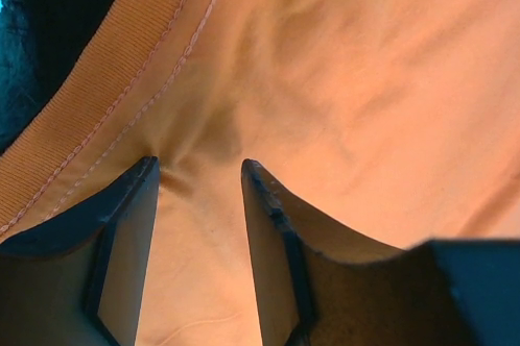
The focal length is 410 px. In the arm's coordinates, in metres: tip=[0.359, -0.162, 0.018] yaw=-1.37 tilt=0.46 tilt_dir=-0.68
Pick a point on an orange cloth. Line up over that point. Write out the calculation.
Orange cloth: pixel (343, 44)
Where the gripper would land: (191, 159)
Gap right in the image ≈ 0.057 m
Gap up in the image ≈ 0.040 m
Image right, in the arm's axes = (cos(yaw), sin(yaw)) = (cos(-1.37), sin(-1.37)) = (0.199, -0.980)
Image up, in the arm's axes = (-sin(yaw), cos(yaw)) = (0.980, 0.199)
Move = gap right × image right + gap up × image up = 0.057 × (0.199, -0.980) + 0.040 × (0.980, 0.199) = (0.051, -0.048) m
New position = tip + move = (0.359, -0.162) + (0.051, -0.048) = (0.410, -0.210) m
Distance to move = √(0.051² + (-0.048)²) = 0.070 m
Lined up before moving (within 0.02 m)? 0.070 ≥ 0.02, so no
